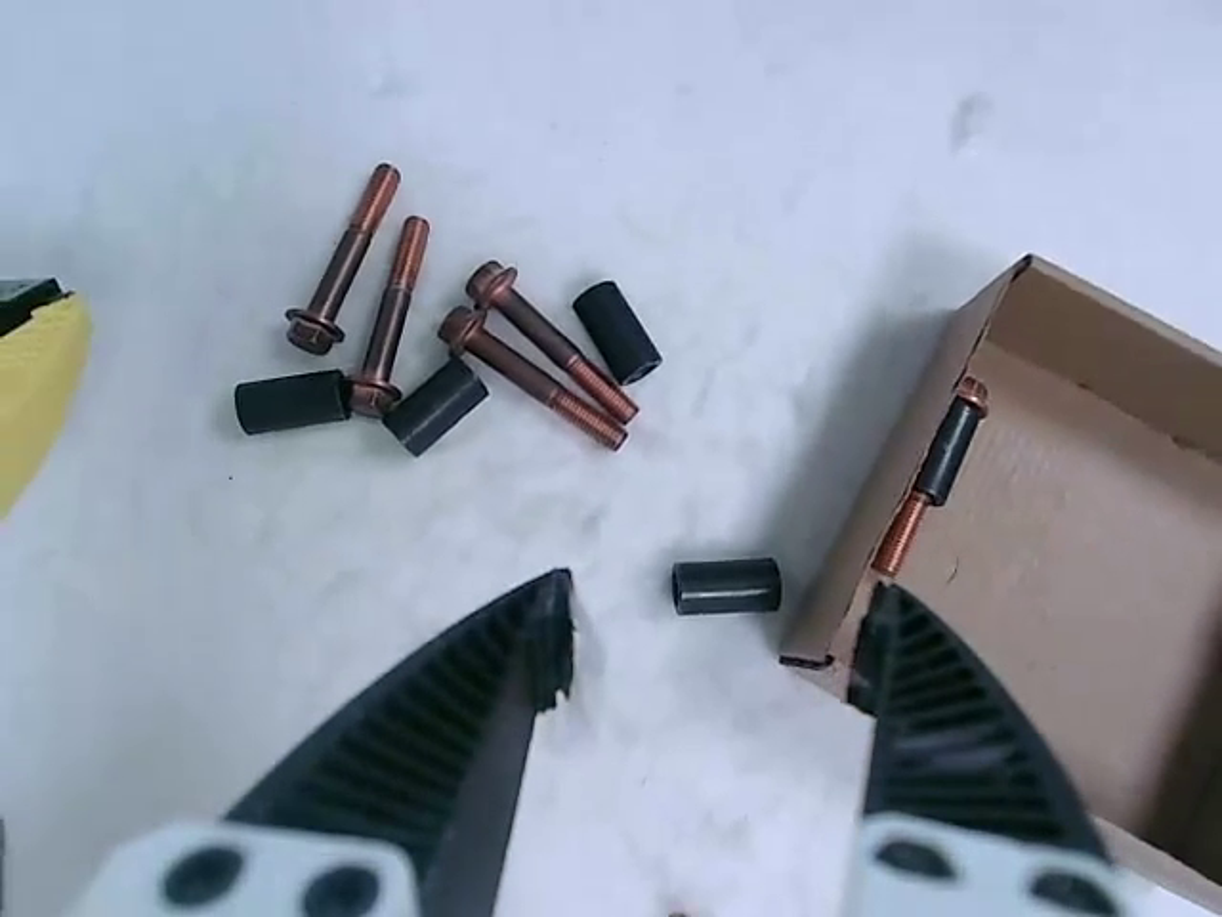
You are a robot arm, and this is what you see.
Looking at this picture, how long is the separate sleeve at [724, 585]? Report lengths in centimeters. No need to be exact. 4 centimeters
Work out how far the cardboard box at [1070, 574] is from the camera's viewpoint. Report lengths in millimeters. 303 millimeters
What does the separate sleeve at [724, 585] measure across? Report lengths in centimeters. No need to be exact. 2 centimeters
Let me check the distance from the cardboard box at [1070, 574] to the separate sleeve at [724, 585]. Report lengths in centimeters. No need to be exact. 13 centimeters
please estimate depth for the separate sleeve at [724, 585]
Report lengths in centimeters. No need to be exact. 28 centimeters
